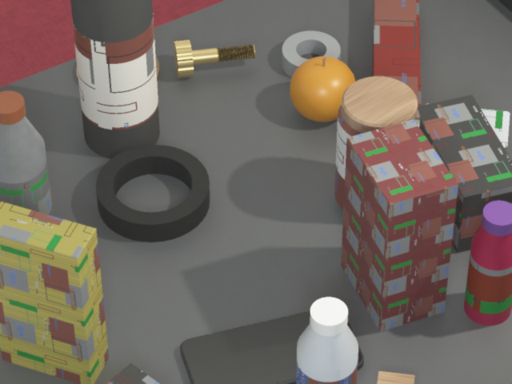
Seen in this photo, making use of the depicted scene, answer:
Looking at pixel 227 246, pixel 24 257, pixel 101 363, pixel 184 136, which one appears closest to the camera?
pixel 24 257

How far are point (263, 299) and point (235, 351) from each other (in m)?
0.073

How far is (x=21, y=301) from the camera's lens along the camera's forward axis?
4.810ft

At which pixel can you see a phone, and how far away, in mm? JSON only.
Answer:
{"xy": [249, 353], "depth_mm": 1532}

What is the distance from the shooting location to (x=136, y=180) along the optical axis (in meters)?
1.698

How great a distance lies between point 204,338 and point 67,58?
1294 millimetres

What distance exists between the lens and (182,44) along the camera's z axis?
178.5 centimetres

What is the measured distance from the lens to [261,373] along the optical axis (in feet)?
4.974

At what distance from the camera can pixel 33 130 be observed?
1538 mm

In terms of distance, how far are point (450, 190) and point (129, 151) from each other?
1.212 ft

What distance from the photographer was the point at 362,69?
1814 mm

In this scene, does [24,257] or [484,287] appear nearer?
[24,257]

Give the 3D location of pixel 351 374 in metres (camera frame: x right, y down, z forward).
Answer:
(0.078, 0.148, 1.416)

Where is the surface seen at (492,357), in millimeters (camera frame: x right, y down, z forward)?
(209, 146, 1539)

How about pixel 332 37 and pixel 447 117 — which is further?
pixel 332 37

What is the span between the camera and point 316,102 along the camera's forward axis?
1.716 m

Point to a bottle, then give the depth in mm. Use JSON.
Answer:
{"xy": [490, 267], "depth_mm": 1511}

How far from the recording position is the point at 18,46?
2789mm

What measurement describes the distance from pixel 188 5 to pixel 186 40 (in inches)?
42.53
